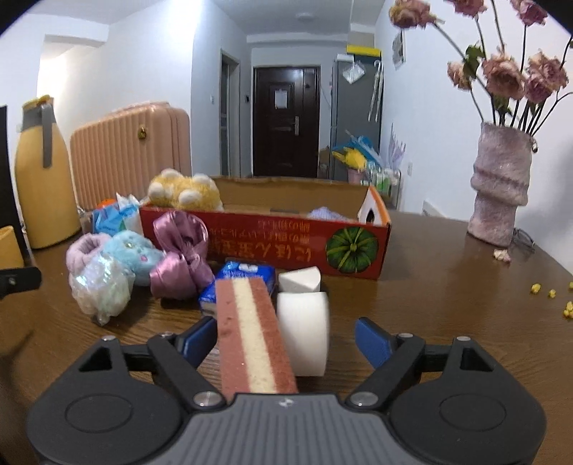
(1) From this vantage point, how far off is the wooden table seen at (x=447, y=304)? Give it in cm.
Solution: 26.0 centimetres
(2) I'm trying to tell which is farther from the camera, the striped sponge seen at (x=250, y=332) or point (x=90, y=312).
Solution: Point (x=90, y=312)
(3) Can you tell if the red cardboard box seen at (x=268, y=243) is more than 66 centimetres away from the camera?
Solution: No
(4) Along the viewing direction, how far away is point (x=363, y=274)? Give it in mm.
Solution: 303 millimetres
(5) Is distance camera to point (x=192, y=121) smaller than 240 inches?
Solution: Yes
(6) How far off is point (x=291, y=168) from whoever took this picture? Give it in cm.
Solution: 461.1 centimetres
